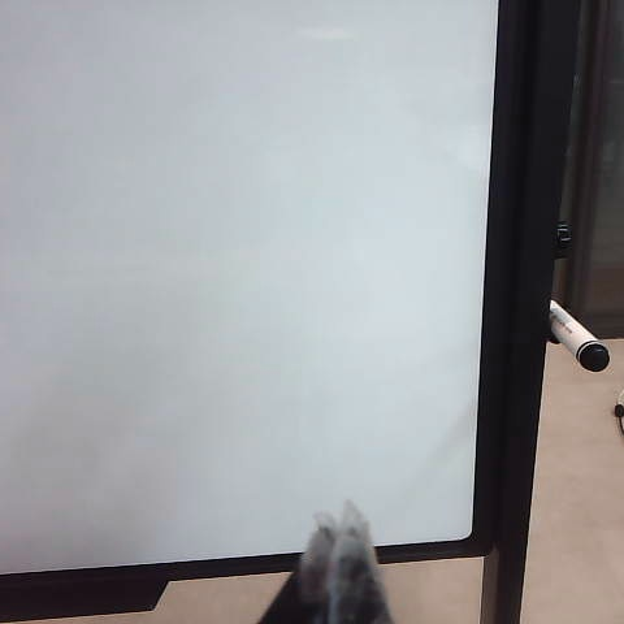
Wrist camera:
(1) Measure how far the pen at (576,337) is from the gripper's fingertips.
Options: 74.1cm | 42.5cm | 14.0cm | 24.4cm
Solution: 24.4cm
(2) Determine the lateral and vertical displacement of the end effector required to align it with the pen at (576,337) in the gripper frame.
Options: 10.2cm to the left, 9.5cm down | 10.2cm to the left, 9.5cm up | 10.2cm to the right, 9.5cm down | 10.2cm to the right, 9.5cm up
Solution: 10.2cm to the right, 9.5cm down
